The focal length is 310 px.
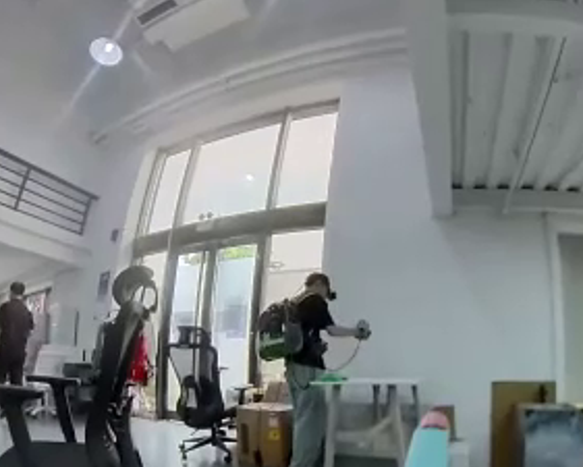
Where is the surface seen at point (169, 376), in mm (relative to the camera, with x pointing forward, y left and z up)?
(4248, 1829, -1850)

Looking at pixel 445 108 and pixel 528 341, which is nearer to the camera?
pixel 445 108

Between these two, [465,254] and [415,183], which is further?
[415,183]

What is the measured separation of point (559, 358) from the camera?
1913 mm

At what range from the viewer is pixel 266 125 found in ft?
16.99

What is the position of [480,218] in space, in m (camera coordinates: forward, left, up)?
(2.806, -1.813, 0.251)

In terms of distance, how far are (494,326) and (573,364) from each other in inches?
34.81

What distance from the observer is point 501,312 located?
2351mm

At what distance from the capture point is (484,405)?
2066 mm

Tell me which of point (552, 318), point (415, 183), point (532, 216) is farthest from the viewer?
point (415, 183)

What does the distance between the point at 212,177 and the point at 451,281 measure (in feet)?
12.95

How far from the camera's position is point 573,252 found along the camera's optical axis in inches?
90.34

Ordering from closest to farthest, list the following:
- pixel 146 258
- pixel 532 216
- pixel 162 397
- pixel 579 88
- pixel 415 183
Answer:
1. pixel 579 88
2. pixel 532 216
3. pixel 415 183
4. pixel 162 397
5. pixel 146 258

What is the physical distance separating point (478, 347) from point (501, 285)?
654mm

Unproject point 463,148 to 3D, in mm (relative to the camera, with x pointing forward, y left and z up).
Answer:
(2440, -1350, 797)

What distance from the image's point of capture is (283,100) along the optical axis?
4924 millimetres

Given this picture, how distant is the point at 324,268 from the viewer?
3.33 m

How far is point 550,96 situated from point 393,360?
2.51m

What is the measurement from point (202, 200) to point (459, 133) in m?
3.87

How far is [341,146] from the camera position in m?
3.92

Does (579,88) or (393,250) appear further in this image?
(393,250)

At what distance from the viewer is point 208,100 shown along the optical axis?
5.39 meters

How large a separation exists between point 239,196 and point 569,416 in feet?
15.46
